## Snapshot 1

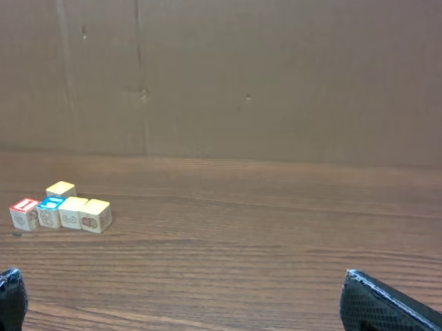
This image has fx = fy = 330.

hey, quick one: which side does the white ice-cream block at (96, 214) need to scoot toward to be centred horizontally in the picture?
Right.
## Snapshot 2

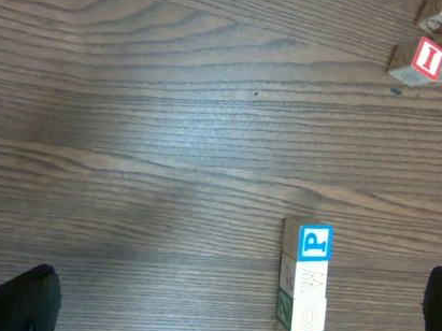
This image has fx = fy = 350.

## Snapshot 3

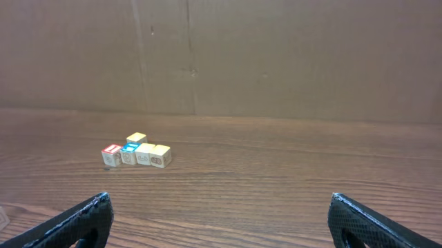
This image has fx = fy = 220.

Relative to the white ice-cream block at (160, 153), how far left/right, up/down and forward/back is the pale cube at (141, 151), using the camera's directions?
Left by 37 millimetres, then up by 3 millimetres, then forward by 7 millimetres.
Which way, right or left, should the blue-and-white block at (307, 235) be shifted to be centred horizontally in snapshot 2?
Left.
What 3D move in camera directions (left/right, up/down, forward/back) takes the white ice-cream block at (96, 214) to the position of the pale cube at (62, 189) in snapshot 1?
Left by 65 millimetres, then up by 28 millimetres, then forward by 58 millimetres.
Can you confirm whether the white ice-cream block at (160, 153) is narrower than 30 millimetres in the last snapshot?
No.
